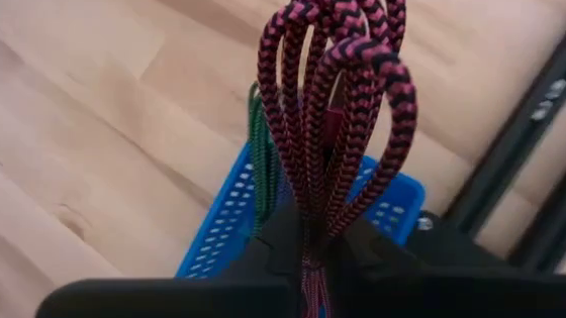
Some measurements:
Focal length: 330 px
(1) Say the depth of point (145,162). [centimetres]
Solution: About 27.1 centimetres.
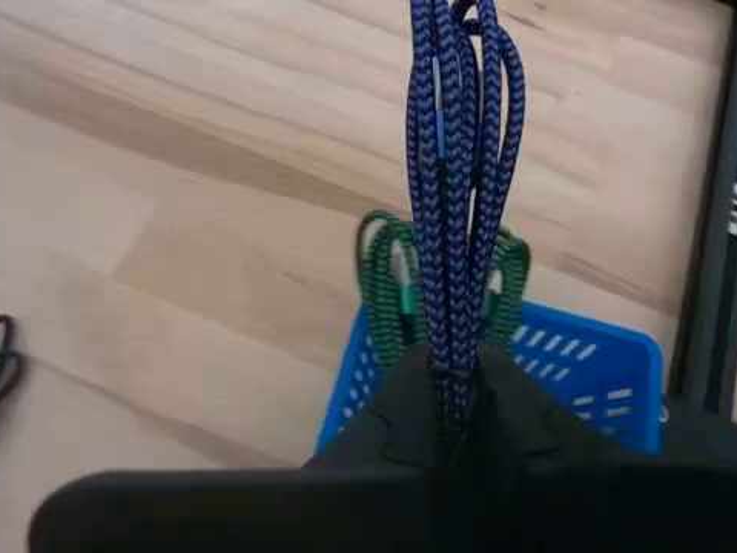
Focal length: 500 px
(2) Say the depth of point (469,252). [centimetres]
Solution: About 9.9 centimetres.
